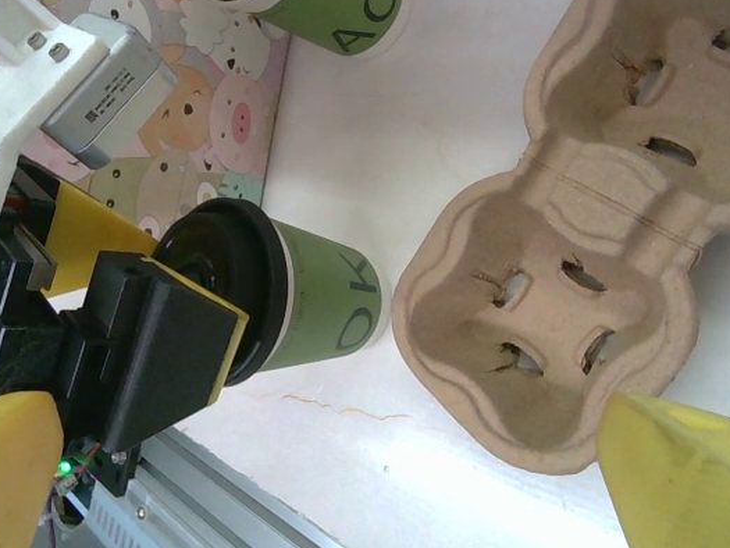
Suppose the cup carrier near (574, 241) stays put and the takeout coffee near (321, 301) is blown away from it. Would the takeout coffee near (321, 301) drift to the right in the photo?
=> no
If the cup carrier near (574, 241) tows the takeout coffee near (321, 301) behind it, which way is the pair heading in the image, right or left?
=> right
